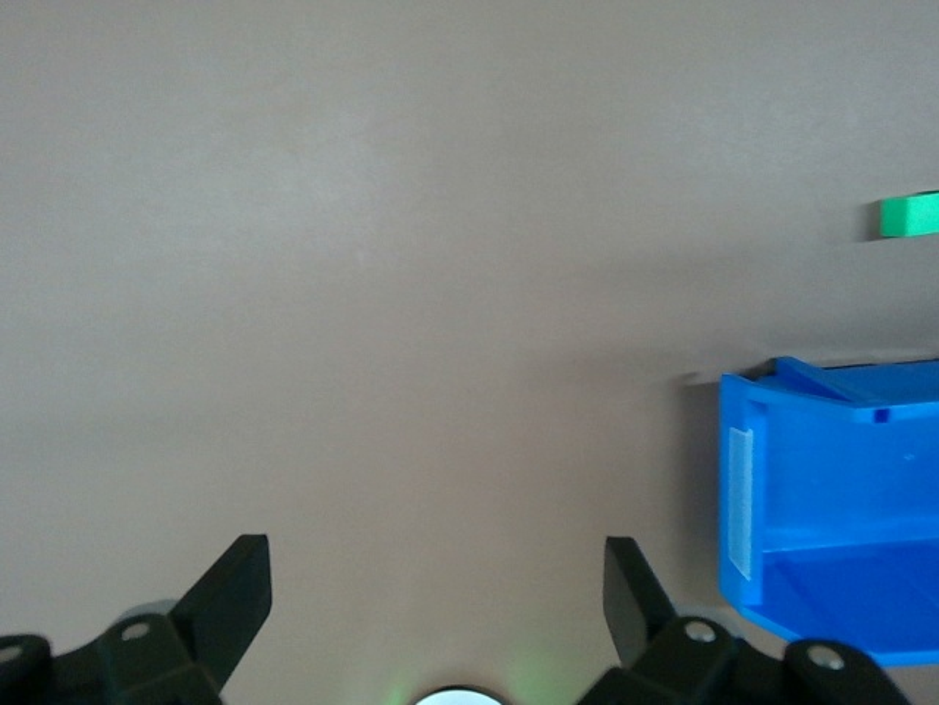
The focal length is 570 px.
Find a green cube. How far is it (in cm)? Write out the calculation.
Position in the image: (910, 218)
Opposite edges: (908, 196), (908, 237)
Size in the image = 237 - 196 = 41 px
True size ~ 3.7 cm
Distance = focal length * true size / size in the image = 570 * 3.7 / 41 = 51.4 cm
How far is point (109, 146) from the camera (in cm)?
54.6
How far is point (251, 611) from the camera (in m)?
0.139
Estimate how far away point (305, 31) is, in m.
0.515
